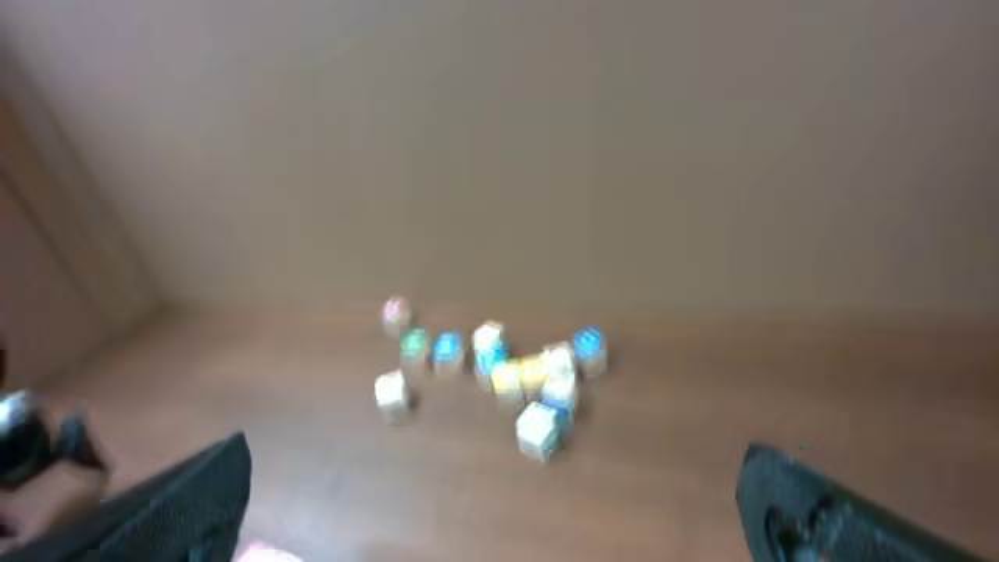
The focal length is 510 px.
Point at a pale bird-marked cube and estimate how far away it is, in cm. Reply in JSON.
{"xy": [536, 422], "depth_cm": 50.0}
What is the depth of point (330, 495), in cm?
50.9
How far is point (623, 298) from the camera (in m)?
0.675
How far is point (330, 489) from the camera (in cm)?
51.7
